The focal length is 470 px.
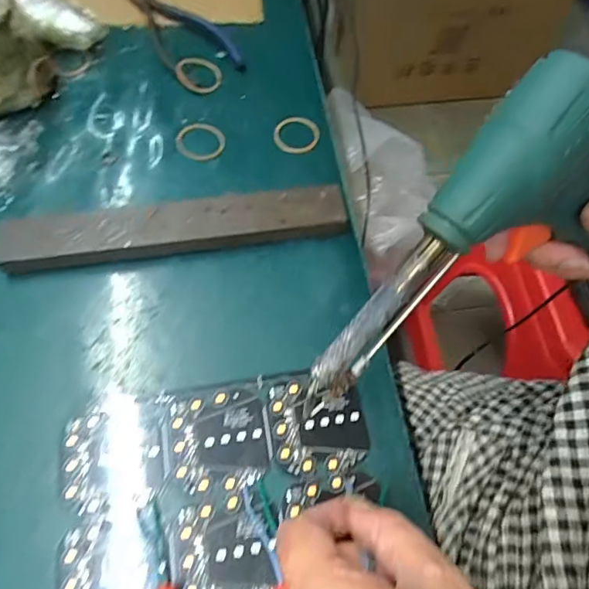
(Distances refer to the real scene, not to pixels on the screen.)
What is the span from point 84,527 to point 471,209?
23.2 centimetres

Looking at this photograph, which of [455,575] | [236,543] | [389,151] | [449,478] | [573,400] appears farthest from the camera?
[389,151]

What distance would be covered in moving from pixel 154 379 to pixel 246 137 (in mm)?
186

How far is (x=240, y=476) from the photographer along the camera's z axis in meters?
0.245

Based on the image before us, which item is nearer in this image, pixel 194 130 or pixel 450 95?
pixel 194 130

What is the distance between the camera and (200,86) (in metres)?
0.357

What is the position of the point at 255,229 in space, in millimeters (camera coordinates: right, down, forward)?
(-24, -40, 293)

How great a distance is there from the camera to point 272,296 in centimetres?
28.9

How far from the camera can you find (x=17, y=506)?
0.766 feet

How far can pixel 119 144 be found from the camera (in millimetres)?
331

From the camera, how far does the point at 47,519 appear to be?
0.232 metres

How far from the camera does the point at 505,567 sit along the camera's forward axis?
25.7 cm

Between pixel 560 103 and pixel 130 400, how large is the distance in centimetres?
24.5

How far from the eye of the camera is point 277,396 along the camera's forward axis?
26.3 centimetres

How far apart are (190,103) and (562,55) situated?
0.250 metres

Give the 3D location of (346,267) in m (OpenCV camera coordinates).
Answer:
(0.033, -0.017, 0.304)

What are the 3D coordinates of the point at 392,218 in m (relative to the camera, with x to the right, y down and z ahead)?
(0.149, -0.116, 0.722)

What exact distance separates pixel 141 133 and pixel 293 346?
18.9 cm

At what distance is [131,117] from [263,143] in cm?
9.7

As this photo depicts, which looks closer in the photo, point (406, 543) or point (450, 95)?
point (406, 543)

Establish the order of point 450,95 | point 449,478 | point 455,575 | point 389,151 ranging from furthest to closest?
point 450,95
point 389,151
point 449,478
point 455,575

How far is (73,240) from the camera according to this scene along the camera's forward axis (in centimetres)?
28.6

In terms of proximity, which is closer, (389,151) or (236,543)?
(236,543)
